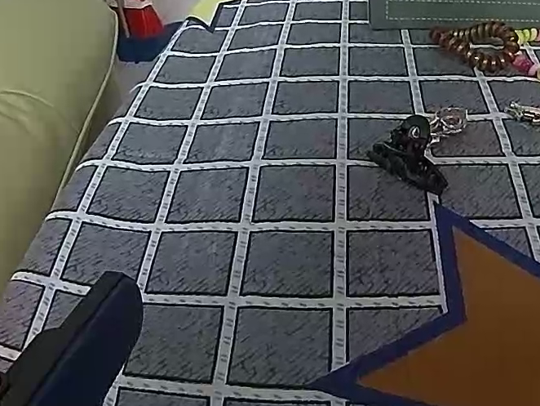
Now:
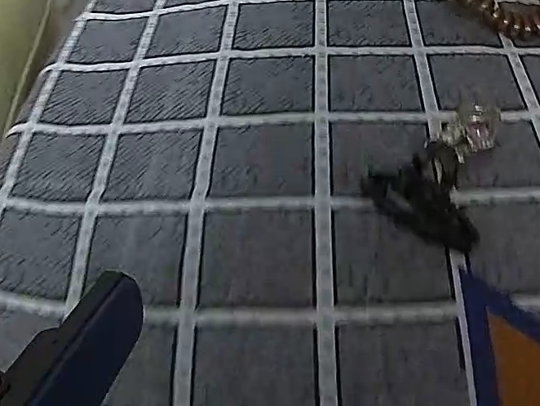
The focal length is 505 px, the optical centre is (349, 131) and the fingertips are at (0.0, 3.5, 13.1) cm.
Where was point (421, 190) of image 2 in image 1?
[406, 145]
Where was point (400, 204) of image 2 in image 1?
[393, 159]
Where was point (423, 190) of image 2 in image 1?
[407, 146]
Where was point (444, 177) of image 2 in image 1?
[420, 136]
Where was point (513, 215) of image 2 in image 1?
[473, 173]
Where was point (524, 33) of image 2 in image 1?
[491, 66]
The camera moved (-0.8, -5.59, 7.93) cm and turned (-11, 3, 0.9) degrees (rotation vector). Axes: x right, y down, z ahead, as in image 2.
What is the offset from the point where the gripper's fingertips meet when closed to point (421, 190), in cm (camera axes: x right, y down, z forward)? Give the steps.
Same point in image 1: (406, 145)
Lens distortion: small
Without the rotation = (406, 145) rotated by (11, -3, -0.9) degrees = (379, 47)
Disparity in y = 47 − 190 = -143 px
Pixels from centre = 47 − 131 = -84 px
Depth = (focal length × move down − pixels from centre × move ahead) / disparity = (505 × (-5.59) − (-84) × 7.93) / (-143) = (-2822.95 − (-666.12)) / (-143) = -2156.83 / (-143) = 15.1 cm
Right of the camera = (x − centre x) × depth / focal length = (421 − 349) × 15.1 / 505 = 2.2 cm
Down from the camera = (y − centre y) × depth / focal length = (190 − 131) × 15.1 / 505 = 1.8 cm
Offset = (right, down, depth) − fingertips = (2.2, 1.8, 15.1) − (0.0, 3.5, 13.1) = (2.2, -1.7, 2.0) cm
Between the fingers? no
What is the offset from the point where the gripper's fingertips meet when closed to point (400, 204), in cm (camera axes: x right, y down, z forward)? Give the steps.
Same point in image 1: (393, 159)
Lens distortion: small
Without the rotation = (393, 159) rotated by (11, -3, -0.9) degrees = (366, 61)
Disparity in y = 61 − 204 = -143 px
Pixels from centre = 61 − 131 = -70 px
Depth = (focal length × move down − pixels from centre × move ahead) / disparity = (505 × (-5.59) − (-70) × 7.93) / (-143) = (-2822.95 − (-555.1)) / (-143) = -2267.85 / (-143) = 15.9 cm
Right of the camera = (x − centre x) × depth / focal length = (400 − 349) × 15.9 / 505 = 1.6 cm
Down from the camera = (y − centre y) × depth / focal length = (204 − 131) × 15.9 / 505 = 2.3 cm
Offset = (right, down, depth) − fingertips = (1.6, 2.3, 15.9) − (0.0, 3.5, 13.1) = (1.6, -1.2, 2.8) cm
Between the fingers? no
